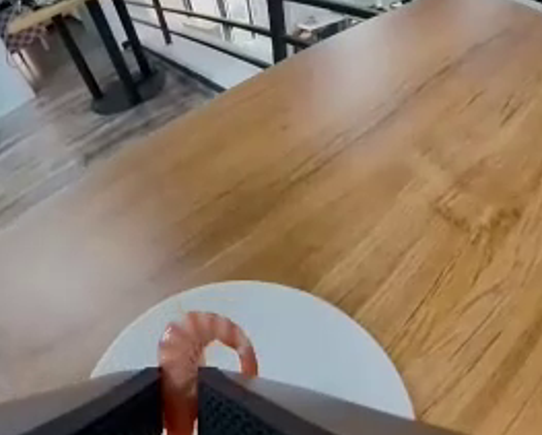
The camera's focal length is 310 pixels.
The surface at column 320, row 201 and the surface at column 394, row 339: which is further from the camera? Reply in plain English.
The surface at column 320, row 201, by depth.
Depth of the surface at column 89, row 36 from the viewer in cm? Reply in plain English.
The surface at column 89, row 36 sits about 254.5 cm away.
the round white plate at column 316, row 335 further from lens than the surface at column 328, row 64
Return a boolean.
false
Is the surface at column 301, row 271 less than 30 cm away from where the picture was taken? Return a boolean.
true
What is the distance between the camera and the surface at column 56, row 351 in cm? Reply in plain English.
Roughly 15.4 cm.
Camera-to-surface at column 91, row 110 range in cm? Reply in plain English.
It's roughly 173.1 cm from the lens.
